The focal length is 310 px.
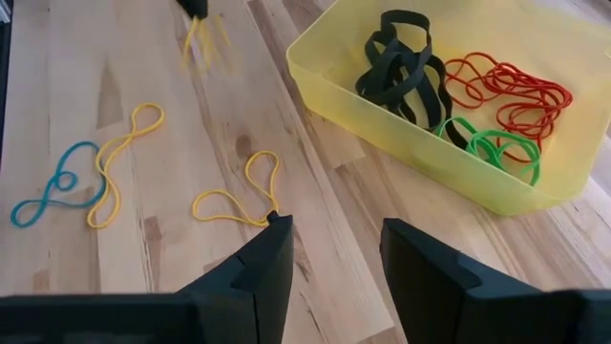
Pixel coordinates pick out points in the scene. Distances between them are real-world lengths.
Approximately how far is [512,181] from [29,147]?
18.42 inches

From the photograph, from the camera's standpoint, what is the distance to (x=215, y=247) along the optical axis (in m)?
0.28

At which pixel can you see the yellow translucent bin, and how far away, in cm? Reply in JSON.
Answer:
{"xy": [325, 84], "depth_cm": 27.4}

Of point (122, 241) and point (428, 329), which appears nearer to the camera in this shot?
point (428, 329)

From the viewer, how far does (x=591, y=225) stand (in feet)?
0.87

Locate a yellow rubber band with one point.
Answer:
(201, 43)

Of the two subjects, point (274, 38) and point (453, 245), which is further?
point (274, 38)

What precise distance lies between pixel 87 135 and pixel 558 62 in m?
0.52

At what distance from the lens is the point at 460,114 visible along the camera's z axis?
1.050 ft

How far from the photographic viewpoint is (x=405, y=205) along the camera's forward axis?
28.3 centimetres

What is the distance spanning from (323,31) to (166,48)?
0.692 ft

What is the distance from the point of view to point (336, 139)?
319mm

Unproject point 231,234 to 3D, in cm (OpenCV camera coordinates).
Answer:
(-7.2, 5.6, 28.2)

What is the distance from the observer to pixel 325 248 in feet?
0.89

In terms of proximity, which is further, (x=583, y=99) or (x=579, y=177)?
(x=583, y=99)

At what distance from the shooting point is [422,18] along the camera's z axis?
362 millimetres

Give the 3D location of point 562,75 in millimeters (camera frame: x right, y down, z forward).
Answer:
(269, -103, 330)

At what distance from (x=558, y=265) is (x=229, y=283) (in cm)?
29.8

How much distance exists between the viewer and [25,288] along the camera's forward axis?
272mm
